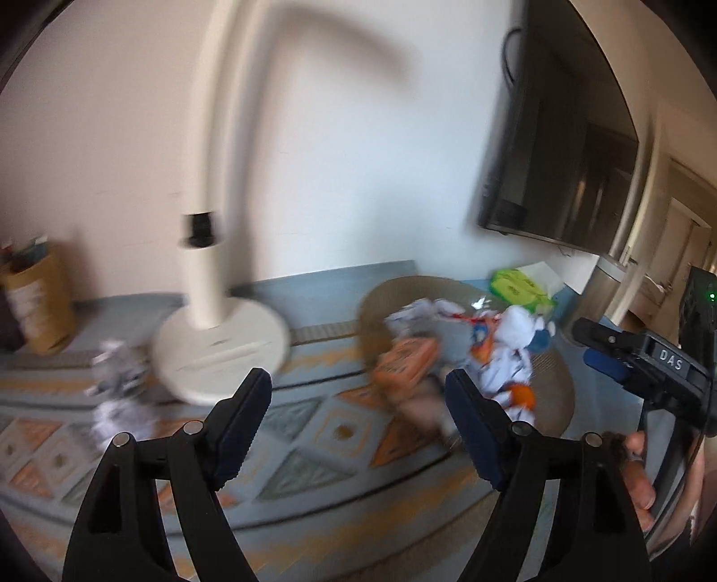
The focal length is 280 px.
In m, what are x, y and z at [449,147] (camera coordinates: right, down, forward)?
(0.145, -0.235, 0.364)

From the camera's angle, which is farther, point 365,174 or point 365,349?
point 365,174

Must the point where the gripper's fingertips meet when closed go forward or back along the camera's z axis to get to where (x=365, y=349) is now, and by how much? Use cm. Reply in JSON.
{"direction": "forward", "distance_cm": 12.1}

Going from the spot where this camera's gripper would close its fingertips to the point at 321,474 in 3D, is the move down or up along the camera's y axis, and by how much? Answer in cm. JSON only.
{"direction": "down", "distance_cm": 10.8}

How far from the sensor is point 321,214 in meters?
0.352

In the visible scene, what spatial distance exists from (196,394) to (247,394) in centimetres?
17.4

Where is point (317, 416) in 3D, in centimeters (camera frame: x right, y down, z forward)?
(-3.6, 10.9, 23.7)

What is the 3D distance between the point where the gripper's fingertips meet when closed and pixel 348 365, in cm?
17.4

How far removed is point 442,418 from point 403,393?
3.7 centimetres

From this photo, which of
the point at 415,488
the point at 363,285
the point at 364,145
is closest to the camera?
the point at 415,488

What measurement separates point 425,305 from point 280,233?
20.3cm

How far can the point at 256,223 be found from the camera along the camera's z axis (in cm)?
32.2

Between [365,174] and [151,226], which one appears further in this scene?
[365,174]

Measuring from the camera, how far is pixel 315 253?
38.3cm

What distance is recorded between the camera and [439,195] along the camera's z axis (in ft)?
1.346

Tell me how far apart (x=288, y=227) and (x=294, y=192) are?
48mm

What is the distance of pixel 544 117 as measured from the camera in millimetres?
279

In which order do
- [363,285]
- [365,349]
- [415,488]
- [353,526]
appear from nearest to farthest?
1. [353,526]
2. [415,488]
3. [365,349]
4. [363,285]

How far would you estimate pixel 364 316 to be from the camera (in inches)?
10.74

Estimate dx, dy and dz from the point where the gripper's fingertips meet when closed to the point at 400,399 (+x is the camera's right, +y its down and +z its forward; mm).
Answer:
(36, 46, 78)

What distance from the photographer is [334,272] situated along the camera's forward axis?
1.347 ft

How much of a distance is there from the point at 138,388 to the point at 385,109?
0.420m

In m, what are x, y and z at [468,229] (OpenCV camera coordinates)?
(0.214, -0.130, 0.481)

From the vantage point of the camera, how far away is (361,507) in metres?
0.169

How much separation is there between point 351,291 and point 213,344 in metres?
0.212

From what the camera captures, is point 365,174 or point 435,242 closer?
point 365,174

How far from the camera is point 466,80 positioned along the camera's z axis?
0.984ft
